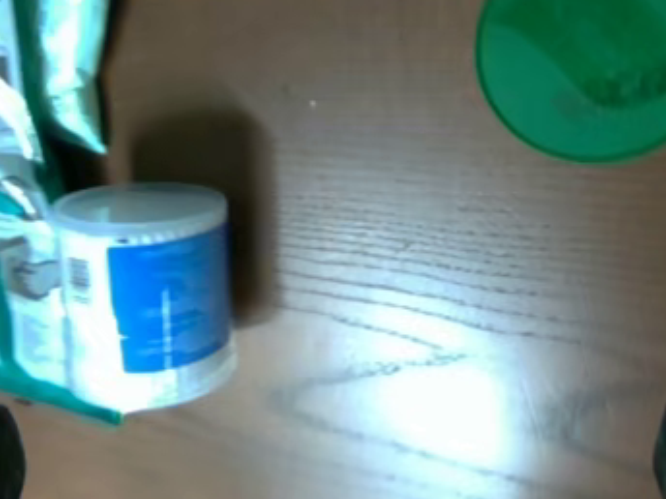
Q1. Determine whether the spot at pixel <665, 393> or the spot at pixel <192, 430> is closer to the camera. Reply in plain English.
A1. Looking at the spot at pixel <665, 393> and the spot at pixel <192, 430>, what sits nearer the lens is the spot at pixel <665, 393>.

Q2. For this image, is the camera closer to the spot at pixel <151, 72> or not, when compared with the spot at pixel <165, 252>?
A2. no

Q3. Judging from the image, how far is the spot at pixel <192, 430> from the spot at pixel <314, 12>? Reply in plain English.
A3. The distance from the spot at pixel <192, 430> to the spot at pixel <314, 12> is 0.242 m.

